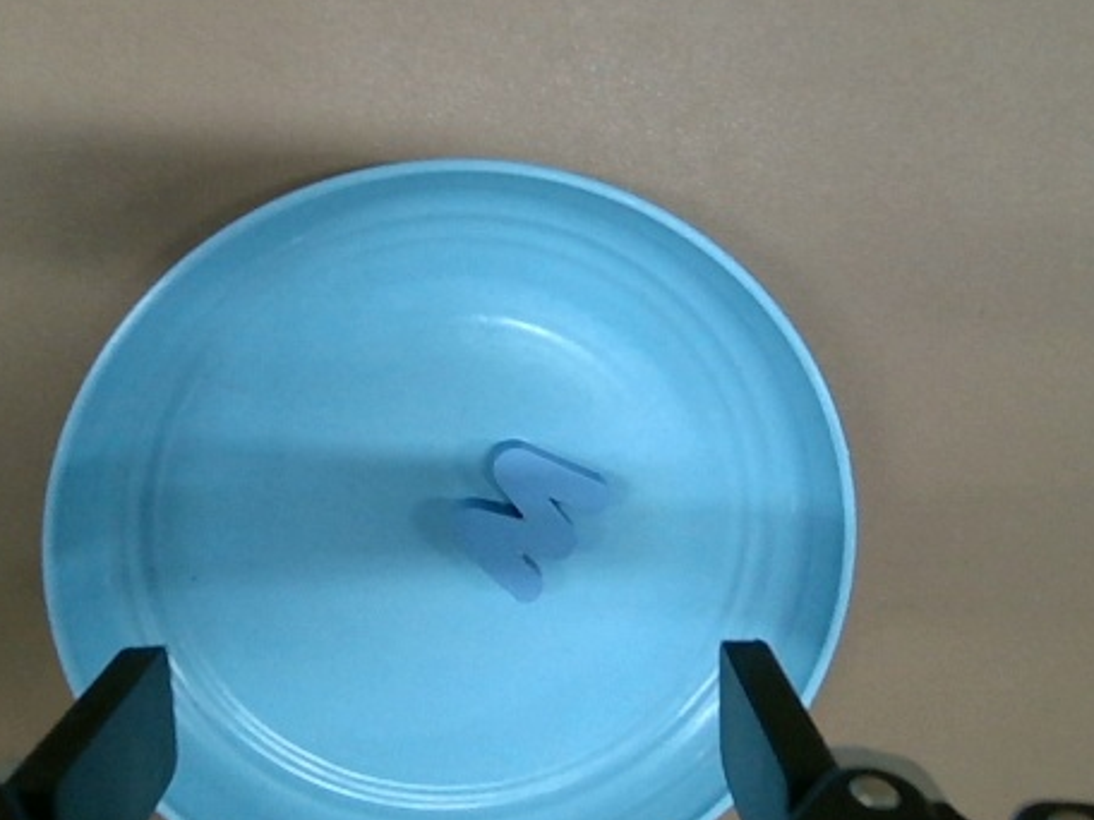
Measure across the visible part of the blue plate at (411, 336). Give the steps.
Actual size ≈ 19.4 cm
Opposite edges: (46, 525), (852, 525)
Apparent size = 852 - 46 = 806 px
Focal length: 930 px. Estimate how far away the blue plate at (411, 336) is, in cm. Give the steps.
Depth = focal length × actual size / apparent size = 930 × 19.4 / 806 = 22.4 cm
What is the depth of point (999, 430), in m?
0.258
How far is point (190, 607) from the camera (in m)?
0.239
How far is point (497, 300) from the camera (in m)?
0.234
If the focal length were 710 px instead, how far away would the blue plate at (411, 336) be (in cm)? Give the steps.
Depth = focal length × actual size / apparent size = 710 × 19.4 / 806 = 17.1 cm
